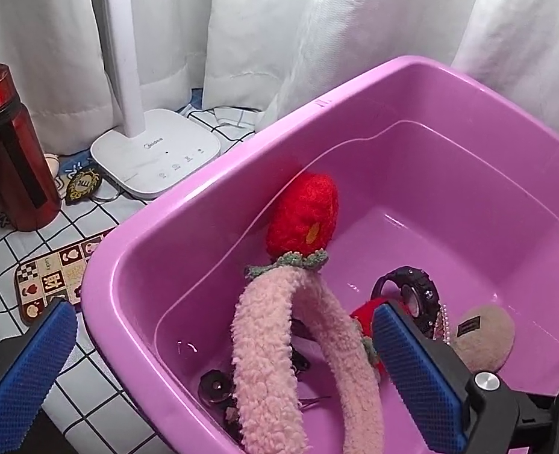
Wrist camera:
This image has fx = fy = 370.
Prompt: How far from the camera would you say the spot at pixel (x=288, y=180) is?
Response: Around 238 mm.

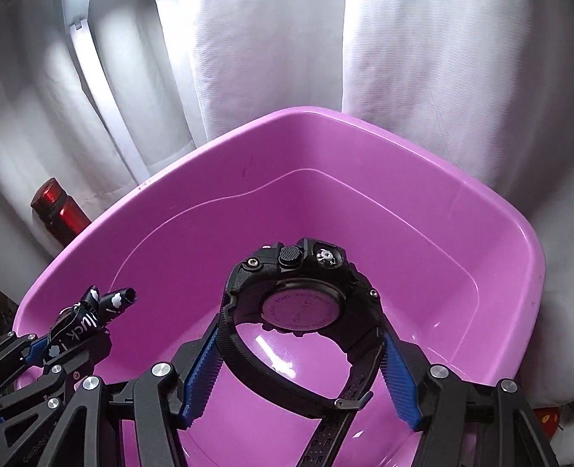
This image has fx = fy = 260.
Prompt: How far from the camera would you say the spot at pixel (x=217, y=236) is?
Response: Around 251 mm.

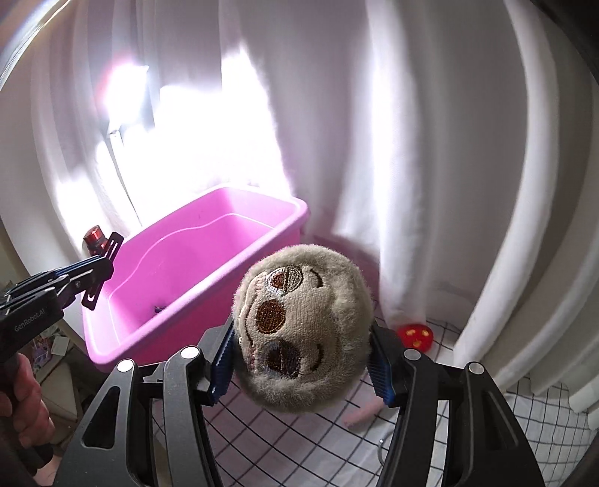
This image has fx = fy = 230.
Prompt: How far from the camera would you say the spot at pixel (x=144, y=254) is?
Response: Around 365 mm.

